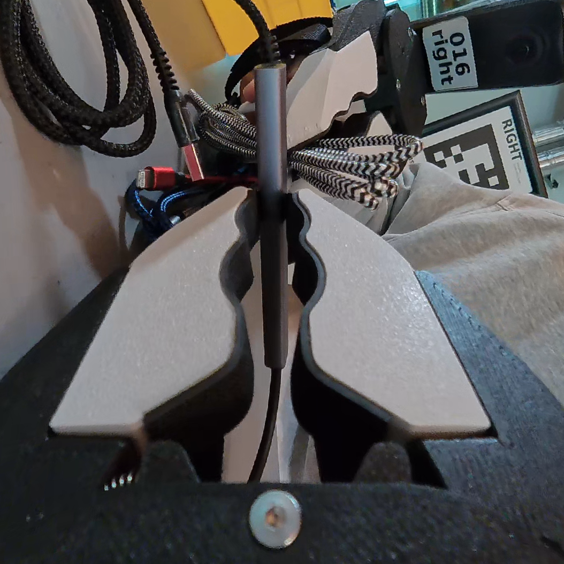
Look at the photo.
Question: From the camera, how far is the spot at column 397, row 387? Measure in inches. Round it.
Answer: 3 inches

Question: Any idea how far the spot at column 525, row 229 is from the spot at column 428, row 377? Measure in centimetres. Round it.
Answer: 37 centimetres

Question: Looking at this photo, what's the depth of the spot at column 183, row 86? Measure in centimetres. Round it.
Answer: 24 centimetres

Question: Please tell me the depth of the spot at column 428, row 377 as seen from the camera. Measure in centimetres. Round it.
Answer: 7 centimetres

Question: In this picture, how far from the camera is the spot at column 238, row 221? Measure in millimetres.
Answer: 109 millimetres

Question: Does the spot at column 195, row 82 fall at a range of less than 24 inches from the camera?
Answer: yes

